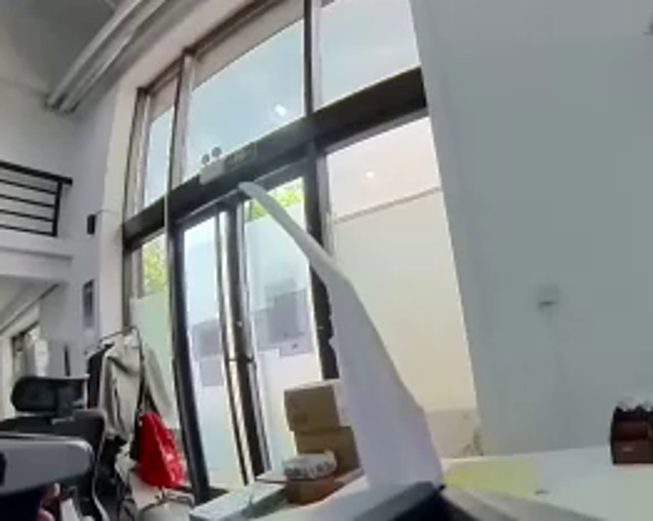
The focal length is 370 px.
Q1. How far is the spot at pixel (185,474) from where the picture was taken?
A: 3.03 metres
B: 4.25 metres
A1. A

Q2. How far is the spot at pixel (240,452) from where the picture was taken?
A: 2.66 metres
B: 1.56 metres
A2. A

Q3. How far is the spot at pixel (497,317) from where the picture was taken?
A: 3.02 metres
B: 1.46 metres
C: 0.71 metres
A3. B

